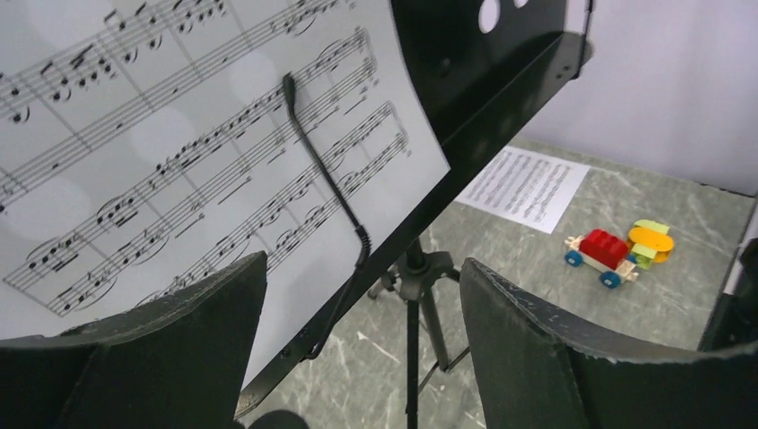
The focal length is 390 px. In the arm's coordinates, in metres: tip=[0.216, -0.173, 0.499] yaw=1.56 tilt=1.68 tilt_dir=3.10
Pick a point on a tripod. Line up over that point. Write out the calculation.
Tripod: at (422, 267)
Spot straight below the gripper: below the image
Error right in the image ≈ 0.004 m
Error up in the image ≈ 0.151 m
Image right, in the arm's axes = (cos(yaw), sin(yaw)) = (cos(1.56), sin(1.56)) = (0.011, 1.000)
Image up, in the arm's axes = (-sin(yaw), cos(yaw)) = (-1.000, 0.011)
Move = error right * image right + error up * image up = 0.004 * (0.011, 1.000) + 0.151 * (-1.000, 0.011) = (-0.151, 0.006) m
Goal = tip + move = (0.216, -0.173) + (-0.151, 0.006) = (0.065, -0.167) m
Distance to move = sqrt((-0.151)^2 + 0.006^2) = 0.151 m
Already lined up (within 0.02 m)? 0.151 >= 0.02, so no
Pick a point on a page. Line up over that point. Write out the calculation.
Page: at (162, 179)
Spot straight below the gripper: below the image
Error right in the image ≈ -0.066 m
Error up in the image ≈ 0.018 m
Image right, in the arm's axes = (cos(yaw), sin(yaw)) = (cos(1.56), sin(1.56)) = (0.011, 1.000)
Image up, in the arm's axes = (-sin(yaw), cos(yaw)) = (-1.000, 0.011)
Move = error right * image right + error up * image up = -0.066 * (0.011, 1.000) + 0.018 * (-1.000, 0.011) = (-0.019, -0.066) m
Goal = tip + move = (0.216, -0.173) + (-0.019, -0.066) = (0.197, -0.239) m
Distance to move = sqrt((-0.019)^2 + (-0.066)^2) = 0.069 m
Already lined up (within 0.02 m)? 0.069 >= 0.02, so no
